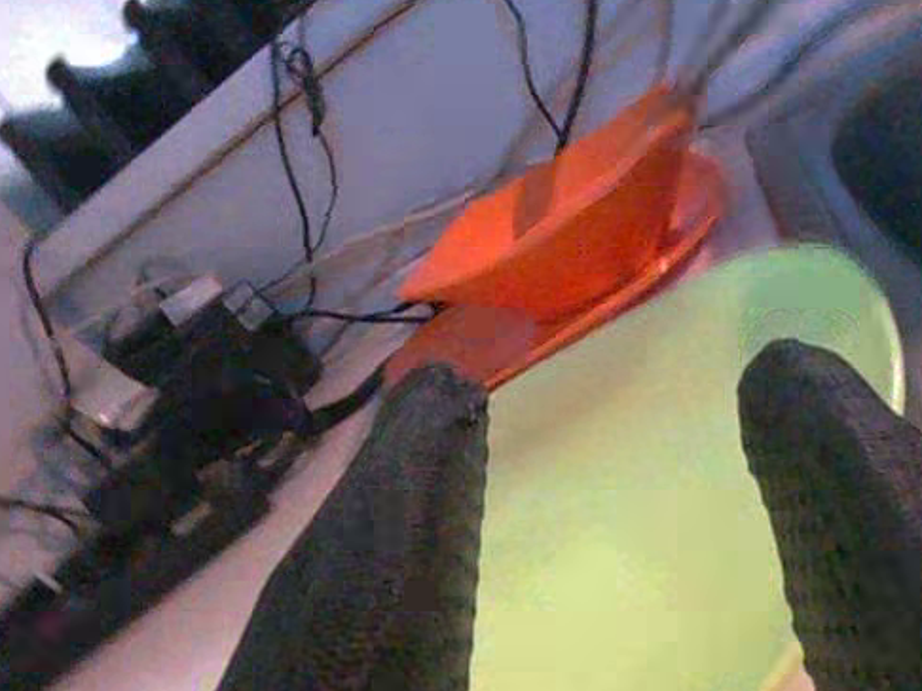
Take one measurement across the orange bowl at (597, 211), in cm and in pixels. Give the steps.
Physical span: about 12.9 cm
Edge pixels: (452, 302), (685, 157)
Span in the image = sqrt((685 - 452)^2 + (302 - 157)^2) = 274 px
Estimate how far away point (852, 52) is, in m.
0.498
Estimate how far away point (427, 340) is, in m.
0.460
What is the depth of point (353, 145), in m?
0.597
